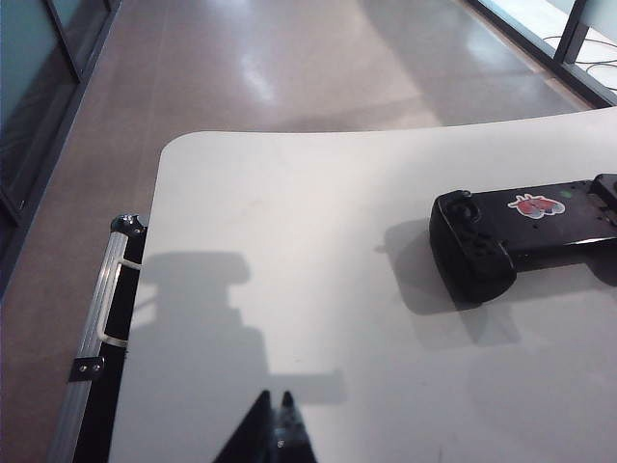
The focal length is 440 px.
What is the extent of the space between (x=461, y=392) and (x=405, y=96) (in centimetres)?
195.7

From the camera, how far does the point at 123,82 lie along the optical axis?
7.202 ft

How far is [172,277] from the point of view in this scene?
381mm

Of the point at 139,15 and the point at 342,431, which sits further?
the point at 139,15

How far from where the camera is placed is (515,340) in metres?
0.342

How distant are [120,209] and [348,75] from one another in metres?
1.332

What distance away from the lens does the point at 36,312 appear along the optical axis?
121.1 cm

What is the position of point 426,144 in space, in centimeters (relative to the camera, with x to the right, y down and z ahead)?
(13.3, -10.7, 53.0)

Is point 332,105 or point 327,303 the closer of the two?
point 327,303

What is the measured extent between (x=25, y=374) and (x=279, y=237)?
101.0 cm

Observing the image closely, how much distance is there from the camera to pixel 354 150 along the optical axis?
51.7cm

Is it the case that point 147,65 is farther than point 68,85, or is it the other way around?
point 147,65

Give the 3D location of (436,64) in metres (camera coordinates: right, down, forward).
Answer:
(0.638, -0.900, 2.344)

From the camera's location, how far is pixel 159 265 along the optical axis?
38.9cm

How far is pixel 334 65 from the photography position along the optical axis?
7.660 ft

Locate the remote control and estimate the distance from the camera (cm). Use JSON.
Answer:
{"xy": [525, 235], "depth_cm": 38.1}

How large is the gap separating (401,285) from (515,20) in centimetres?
283.2

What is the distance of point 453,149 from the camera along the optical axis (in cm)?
52.3
